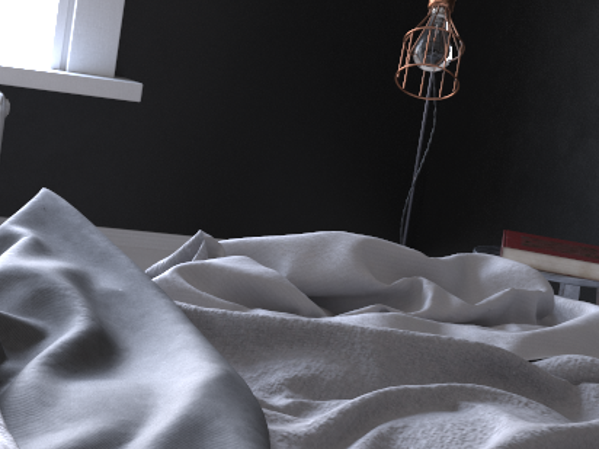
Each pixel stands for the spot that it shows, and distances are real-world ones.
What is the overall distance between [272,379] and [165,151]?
10.7 feet

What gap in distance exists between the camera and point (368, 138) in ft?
17.3

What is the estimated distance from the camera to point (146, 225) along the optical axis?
5003 mm

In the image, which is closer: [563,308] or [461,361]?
[461,361]

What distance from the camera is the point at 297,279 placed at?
224cm

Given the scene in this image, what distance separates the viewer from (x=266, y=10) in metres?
5.01

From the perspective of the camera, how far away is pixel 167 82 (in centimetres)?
492

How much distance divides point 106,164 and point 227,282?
2858 mm

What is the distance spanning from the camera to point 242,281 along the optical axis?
2.13 meters

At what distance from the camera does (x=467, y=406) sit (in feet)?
5.61

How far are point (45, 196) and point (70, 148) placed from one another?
2704 millimetres

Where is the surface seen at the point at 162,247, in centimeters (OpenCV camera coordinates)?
(-54, 9, 502)

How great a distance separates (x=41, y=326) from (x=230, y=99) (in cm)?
342

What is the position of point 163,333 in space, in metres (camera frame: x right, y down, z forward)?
(-0.18, 0.15, 1.71)

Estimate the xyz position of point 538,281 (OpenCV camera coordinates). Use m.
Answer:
(0.42, 0.10, 2.35)

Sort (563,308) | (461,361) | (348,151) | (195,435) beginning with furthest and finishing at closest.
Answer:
(348,151) → (563,308) → (461,361) → (195,435)

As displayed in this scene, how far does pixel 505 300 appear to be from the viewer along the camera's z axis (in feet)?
7.37

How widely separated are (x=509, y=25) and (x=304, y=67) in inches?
31.5

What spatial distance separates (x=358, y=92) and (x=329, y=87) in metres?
0.13

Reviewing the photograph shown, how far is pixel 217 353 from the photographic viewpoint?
1609 mm

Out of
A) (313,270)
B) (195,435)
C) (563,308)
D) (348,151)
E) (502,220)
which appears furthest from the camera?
(348,151)

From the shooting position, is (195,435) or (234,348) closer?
(195,435)
